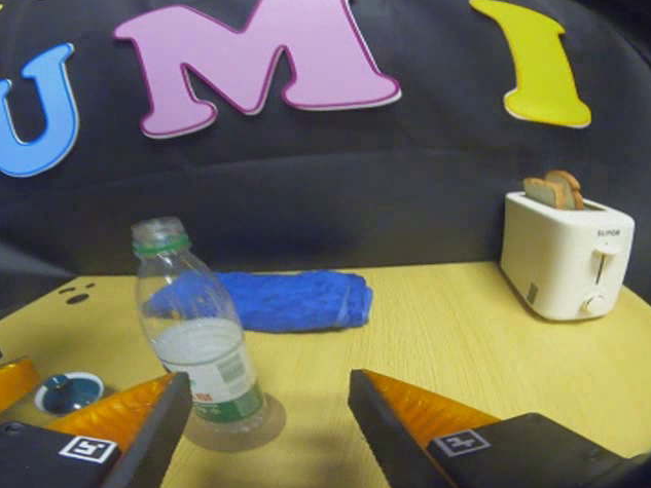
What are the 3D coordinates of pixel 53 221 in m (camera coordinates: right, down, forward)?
(-0.559, -0.078, 0.463)

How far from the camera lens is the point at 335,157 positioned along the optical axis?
46.2 cm

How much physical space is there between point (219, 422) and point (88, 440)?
0.17 meters

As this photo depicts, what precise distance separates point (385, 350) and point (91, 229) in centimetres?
61.6

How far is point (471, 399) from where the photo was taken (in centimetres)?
22.6

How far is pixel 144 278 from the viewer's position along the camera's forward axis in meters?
0.15

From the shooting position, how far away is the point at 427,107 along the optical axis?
42.2 cm

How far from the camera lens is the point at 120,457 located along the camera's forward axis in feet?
0.17

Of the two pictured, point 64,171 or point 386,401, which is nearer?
point 386,401

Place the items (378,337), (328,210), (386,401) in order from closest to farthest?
(386,401) → (378,337) → (328,210)

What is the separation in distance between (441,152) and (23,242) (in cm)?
85.5

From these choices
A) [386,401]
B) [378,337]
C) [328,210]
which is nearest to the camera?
[386,401]

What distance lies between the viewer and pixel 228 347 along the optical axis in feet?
0.58

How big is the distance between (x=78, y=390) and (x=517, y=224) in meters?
0.65

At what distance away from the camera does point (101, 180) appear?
0.48 m

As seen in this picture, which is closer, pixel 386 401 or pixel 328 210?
pixel 386 401

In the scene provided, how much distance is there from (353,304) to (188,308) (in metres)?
0.26

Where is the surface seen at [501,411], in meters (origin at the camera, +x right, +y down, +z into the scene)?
(0.174, 0.158, 0.201)

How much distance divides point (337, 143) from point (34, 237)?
2.142 ft

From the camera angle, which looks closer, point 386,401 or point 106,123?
point 386,401

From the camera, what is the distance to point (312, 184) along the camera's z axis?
482 millimetres

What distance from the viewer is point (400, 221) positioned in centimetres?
51.3

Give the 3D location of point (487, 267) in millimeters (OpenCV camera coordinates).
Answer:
(307, 38, 513)
